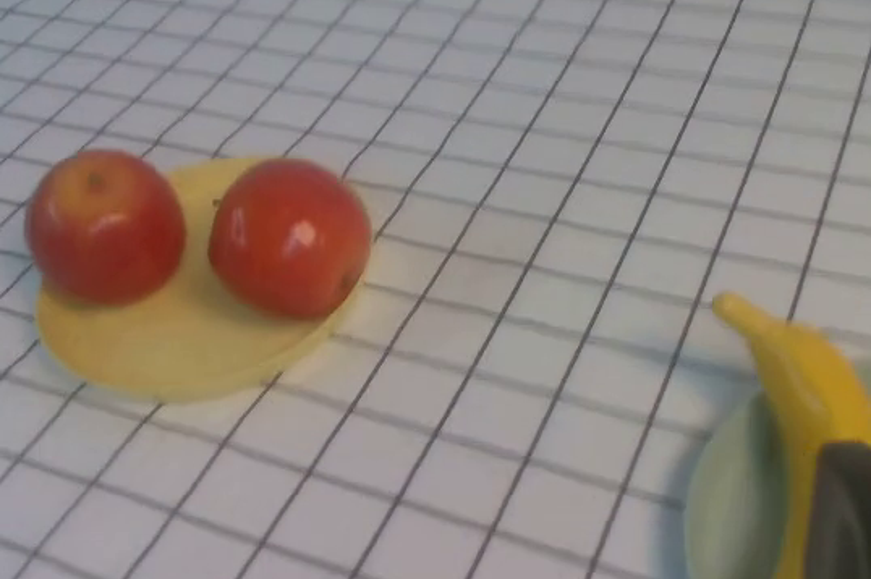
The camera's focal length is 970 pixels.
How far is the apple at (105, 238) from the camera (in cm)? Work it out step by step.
True size ≈ 8.0 cm
Opposite edges: (105, 149), (105, 303)
Size in pixels = 303 - 149 = 154 px
Distance from the camera = focal length × true size / size in pixels = 970 × 8.0 / 154 = 50.4 cm
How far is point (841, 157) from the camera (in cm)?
57.5
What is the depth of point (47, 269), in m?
0.501
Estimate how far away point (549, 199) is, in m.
0.560
